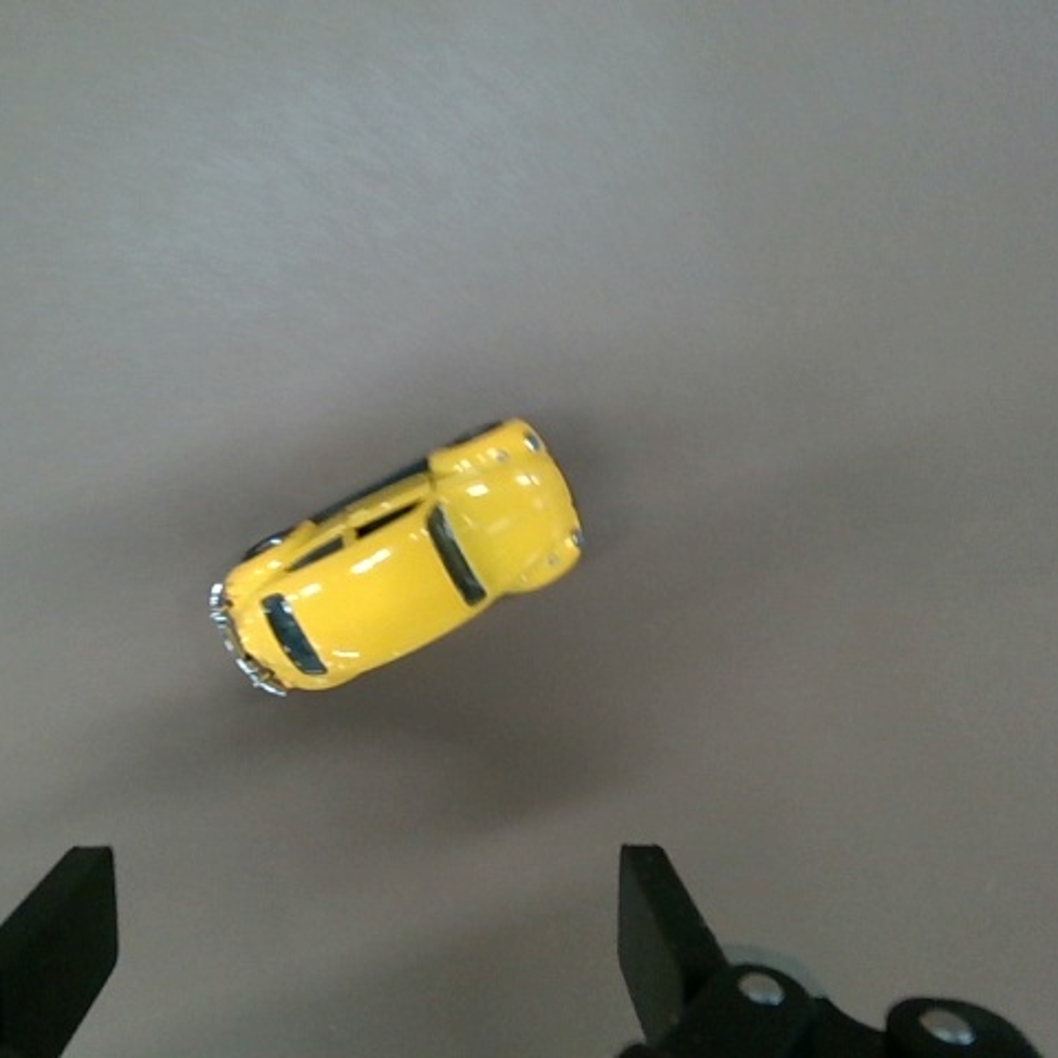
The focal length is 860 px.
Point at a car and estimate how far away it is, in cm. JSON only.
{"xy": [400, 556], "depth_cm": 22.9}
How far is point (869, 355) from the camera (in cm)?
25.3
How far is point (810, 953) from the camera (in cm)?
30.4
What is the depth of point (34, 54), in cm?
22.2
